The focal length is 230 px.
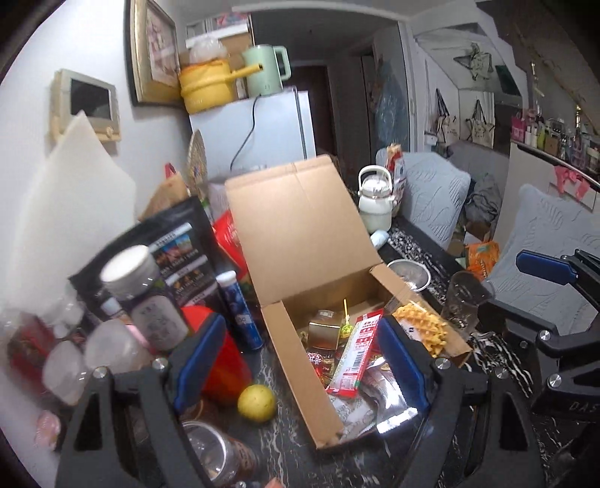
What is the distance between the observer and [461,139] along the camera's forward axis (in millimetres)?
1649

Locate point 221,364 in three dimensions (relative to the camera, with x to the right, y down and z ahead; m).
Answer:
(-0.100, 0.142, 0.260)

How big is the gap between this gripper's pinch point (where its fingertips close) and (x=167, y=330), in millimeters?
156

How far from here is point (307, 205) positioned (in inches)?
16.65

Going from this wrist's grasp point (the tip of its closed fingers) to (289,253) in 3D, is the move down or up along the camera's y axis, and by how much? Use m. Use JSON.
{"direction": "up", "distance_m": 0.035}

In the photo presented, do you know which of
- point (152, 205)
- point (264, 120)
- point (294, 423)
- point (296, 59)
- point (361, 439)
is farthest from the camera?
point (296, 59)

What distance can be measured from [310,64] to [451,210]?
3.640 meters

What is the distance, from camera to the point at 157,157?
2.024 ft

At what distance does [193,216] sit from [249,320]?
0.633 feet

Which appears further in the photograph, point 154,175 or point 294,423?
point 154,175

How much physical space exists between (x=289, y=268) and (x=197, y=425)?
278 millimetres

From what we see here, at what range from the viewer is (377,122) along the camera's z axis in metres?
1.860

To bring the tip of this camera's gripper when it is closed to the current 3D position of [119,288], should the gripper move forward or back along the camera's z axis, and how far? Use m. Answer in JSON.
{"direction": "forward", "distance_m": 0.025}

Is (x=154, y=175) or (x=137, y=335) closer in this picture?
(x=137, y=335)

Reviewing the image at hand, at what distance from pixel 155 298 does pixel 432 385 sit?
21.9cm

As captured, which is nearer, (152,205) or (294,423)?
(294,423)

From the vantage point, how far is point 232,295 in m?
0.351

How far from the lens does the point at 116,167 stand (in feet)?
1.156

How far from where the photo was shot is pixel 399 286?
35.2cm

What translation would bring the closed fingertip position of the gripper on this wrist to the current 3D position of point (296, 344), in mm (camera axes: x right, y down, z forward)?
(-4, 83, 152)

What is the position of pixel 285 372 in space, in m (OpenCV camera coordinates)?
(-0.017, 0.147, 0.260)

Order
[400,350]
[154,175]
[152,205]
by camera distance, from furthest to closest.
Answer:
[154,175] > [152,205] > [400,350]

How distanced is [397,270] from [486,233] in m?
1.695

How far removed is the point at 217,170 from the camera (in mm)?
911

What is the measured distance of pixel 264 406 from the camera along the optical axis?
0.856 feet

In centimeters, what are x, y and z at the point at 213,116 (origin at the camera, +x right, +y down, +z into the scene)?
(-35.2, -56.3, 77.9)

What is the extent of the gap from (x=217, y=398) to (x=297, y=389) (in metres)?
0.130
